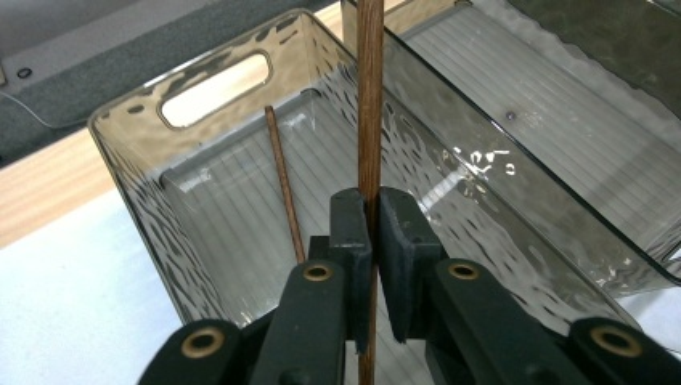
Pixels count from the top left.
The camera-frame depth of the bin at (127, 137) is 22.7cm.
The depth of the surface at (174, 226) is 23.4cm.
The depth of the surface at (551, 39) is 30.1cm.
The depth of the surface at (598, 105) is 28.1cm.
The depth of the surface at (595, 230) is 16.7cm.
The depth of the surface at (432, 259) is 7.2cm.
